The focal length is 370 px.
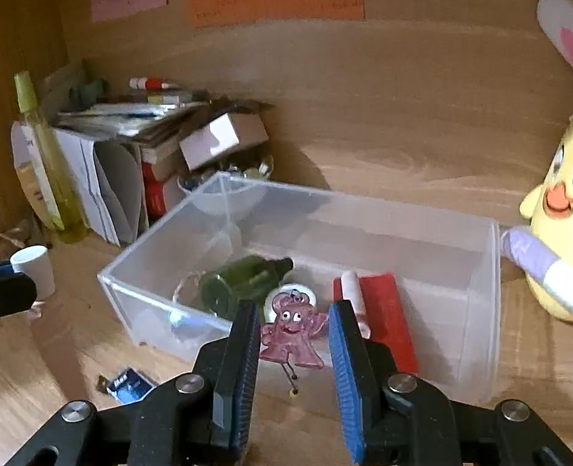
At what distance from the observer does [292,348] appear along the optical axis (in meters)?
0.120

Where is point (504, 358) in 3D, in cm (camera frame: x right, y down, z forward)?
(16.7, 9.8, 24.1)

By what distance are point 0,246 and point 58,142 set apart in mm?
200

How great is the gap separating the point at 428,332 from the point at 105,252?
351mm

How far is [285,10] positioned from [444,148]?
8.65 inches

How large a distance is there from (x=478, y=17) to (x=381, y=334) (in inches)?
11.33

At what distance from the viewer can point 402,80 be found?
33.5cm

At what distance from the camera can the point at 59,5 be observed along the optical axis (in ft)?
1.416

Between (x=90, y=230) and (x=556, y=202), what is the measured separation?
50.8 centimetres

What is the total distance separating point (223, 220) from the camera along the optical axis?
0.370 metres

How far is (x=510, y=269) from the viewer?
12.50 inches

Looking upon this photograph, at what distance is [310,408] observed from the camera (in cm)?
23.3

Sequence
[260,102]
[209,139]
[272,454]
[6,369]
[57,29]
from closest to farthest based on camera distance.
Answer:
[272,454] < [6,369] < [209,139] < [260,102] < [57,29]

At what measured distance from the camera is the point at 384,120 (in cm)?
36.7

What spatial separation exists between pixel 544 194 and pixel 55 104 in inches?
22.26

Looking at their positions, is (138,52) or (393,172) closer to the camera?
(393,172)

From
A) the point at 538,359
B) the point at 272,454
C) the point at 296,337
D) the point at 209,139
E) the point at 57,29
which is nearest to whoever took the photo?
the point at 296,337

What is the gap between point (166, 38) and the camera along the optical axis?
0.409 metres

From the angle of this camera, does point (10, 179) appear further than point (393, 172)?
Yes

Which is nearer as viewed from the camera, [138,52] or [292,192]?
[292,192]

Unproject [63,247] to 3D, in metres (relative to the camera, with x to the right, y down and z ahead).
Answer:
(-0.281, 0.021, 0.413)

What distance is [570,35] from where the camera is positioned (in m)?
0.213

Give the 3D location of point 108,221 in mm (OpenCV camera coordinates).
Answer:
(-197, -12, 383)
